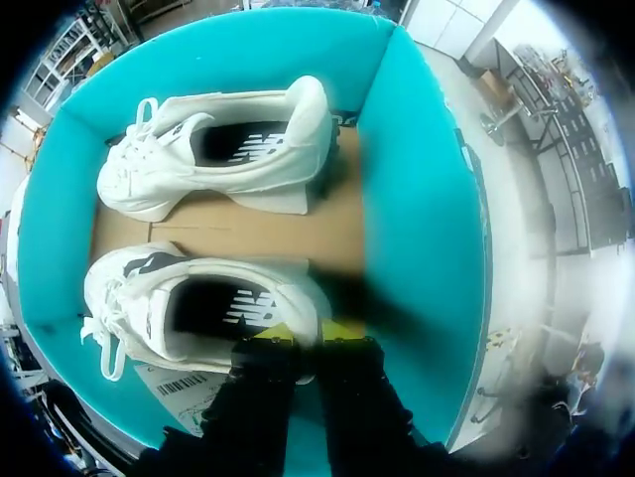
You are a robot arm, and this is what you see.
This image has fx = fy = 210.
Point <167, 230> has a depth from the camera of 20.2 centimeters.
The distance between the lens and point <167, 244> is 17.5 centimeters.
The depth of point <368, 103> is 17.5 centimeters.
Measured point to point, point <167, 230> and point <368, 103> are 26.0 centimeters apart.
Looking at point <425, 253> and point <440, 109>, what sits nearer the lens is point <440, 109>.
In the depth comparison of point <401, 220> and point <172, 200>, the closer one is point <401, 220>.
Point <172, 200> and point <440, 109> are 23.7 centimeters apart.
